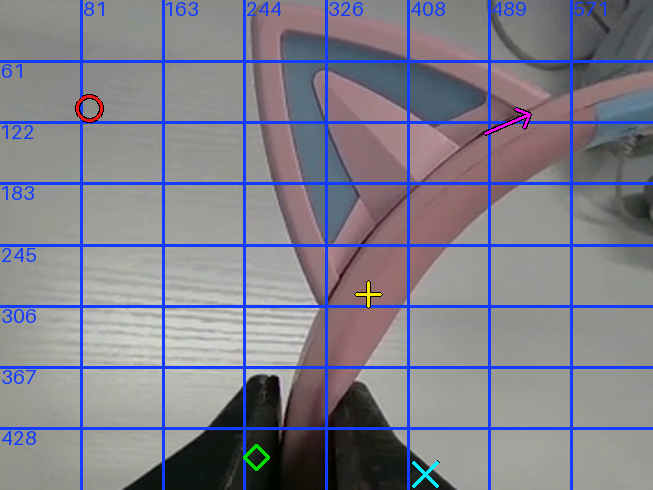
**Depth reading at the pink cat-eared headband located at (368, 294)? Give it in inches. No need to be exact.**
5 inches

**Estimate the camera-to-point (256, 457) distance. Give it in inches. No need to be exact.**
4 inches

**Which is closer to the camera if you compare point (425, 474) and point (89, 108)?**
point (425, 474)

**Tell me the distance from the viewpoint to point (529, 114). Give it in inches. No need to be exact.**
5 inches

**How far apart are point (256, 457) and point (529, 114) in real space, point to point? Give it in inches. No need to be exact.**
3 inches

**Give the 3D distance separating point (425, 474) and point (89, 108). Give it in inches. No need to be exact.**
12 inches

